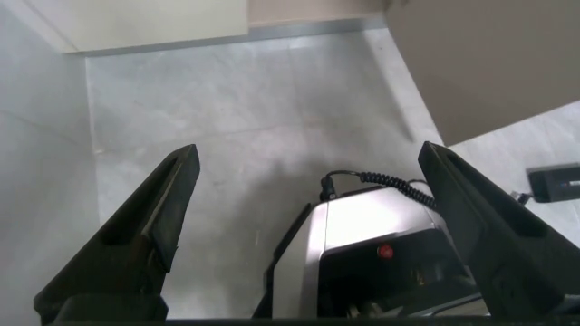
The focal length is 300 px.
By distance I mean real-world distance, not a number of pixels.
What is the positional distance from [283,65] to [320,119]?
0.628 feet

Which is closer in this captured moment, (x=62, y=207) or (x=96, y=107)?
(x=62, y=207)

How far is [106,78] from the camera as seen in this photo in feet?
2.602

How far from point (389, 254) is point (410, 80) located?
59.4 centimetres

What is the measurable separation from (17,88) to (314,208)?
1.936 feet

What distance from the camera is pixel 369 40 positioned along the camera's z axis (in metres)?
0.918

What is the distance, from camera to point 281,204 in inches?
31.63

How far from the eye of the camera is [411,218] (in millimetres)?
577

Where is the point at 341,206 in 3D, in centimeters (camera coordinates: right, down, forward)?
(9.9, 7.7, 56.1)

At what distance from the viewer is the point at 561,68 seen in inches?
19.40

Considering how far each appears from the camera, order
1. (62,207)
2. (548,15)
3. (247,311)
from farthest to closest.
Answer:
(247,311)
(62,207)
(548,15)

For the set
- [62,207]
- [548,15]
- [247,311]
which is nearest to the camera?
[548,15]

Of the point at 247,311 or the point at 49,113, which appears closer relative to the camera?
the point at 49,113

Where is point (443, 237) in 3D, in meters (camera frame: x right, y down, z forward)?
(0.308, 0.142, 0.584)

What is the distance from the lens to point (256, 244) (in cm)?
77.8

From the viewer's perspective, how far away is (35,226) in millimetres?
530

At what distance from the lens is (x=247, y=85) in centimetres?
84.6

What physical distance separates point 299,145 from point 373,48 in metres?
0.394

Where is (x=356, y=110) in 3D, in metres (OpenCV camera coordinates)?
(0.201, -0.167, 0.878)

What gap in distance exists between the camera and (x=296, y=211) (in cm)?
80.1

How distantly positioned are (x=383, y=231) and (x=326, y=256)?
12.1cm

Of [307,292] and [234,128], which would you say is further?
[234,128]

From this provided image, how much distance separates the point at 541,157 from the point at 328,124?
70.0 cm
